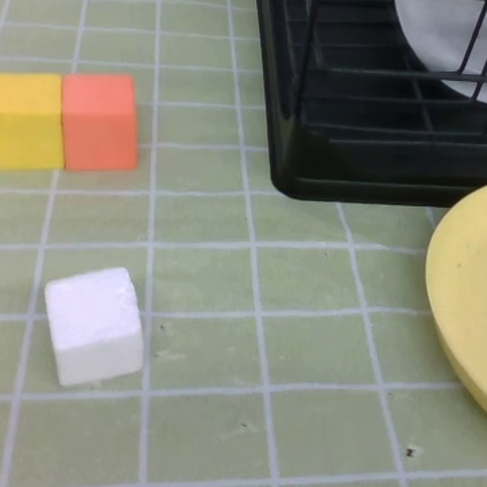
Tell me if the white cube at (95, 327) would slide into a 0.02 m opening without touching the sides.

no

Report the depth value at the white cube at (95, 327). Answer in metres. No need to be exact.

0.34

